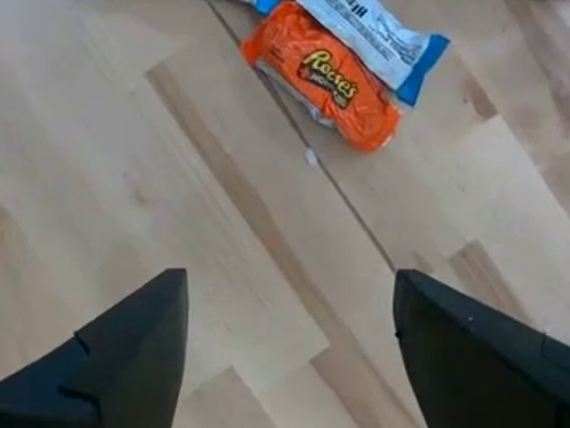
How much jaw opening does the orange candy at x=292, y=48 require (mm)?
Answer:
Around 30 mm.
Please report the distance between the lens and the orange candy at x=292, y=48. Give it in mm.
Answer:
Around 229 mm.
